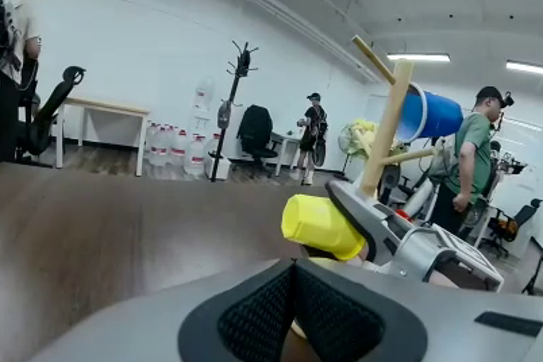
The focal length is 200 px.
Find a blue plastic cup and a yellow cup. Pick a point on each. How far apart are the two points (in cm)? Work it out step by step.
Blue plastic cup: at (427, 116), depth ≈ 19.3 cm
Yellow cup: at (312, 222), depth ≈ 19.8 cm
Difference across the image ≈ 16.6 cm
Depth difference = 19.8 - 19.3 = 0.5 cm
Distance = sqrt(difference across the image^2 + depth difference^2) = sqrt(16.6^2 + 0.5^2) = 16.6 cm
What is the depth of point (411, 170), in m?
3.94
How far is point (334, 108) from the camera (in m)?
4.55
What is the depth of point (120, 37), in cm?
200.7
